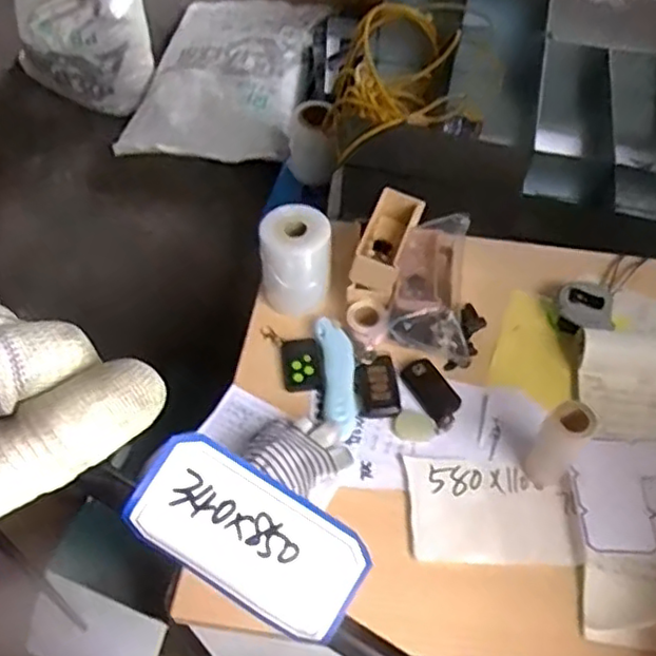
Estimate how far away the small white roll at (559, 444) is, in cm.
62.5
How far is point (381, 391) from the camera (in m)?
0.706
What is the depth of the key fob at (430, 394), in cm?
71.3
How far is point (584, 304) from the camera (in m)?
0.746
